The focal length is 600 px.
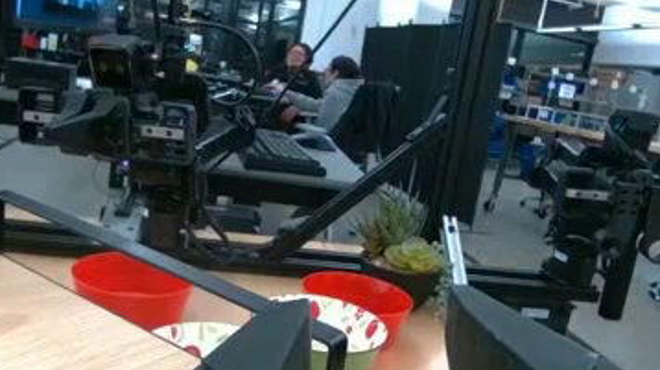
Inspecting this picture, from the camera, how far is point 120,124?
550 millimetres

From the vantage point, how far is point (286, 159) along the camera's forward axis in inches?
44.99

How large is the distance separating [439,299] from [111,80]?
45.4 centimetres

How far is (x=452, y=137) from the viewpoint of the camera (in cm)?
78.3

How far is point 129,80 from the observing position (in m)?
0.575

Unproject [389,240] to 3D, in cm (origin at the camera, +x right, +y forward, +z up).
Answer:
(7.3, 73.7, -6.9)

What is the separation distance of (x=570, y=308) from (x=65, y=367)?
2.669ft

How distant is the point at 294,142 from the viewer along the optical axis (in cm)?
137.8

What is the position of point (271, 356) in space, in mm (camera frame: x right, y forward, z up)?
(-8, 77, -22)

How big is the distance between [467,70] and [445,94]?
4.3 centimetres

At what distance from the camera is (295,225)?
79.3 cm

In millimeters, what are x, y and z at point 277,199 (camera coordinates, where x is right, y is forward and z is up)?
(-99, 1105, -28)

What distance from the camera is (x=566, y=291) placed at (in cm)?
87.2

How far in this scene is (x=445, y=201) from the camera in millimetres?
796

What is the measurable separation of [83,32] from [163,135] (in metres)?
0.886

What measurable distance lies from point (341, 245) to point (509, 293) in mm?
250

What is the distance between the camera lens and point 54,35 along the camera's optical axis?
1.171 m

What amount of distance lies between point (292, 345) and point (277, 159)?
1.057 metres
